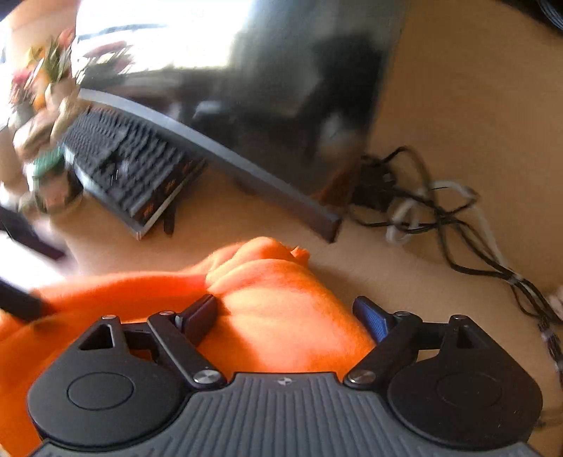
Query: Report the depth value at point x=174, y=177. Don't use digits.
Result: two hundred fifty-eight millimetres
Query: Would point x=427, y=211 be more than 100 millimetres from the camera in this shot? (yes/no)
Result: yes
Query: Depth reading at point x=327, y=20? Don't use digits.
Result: ninety-four millimetres
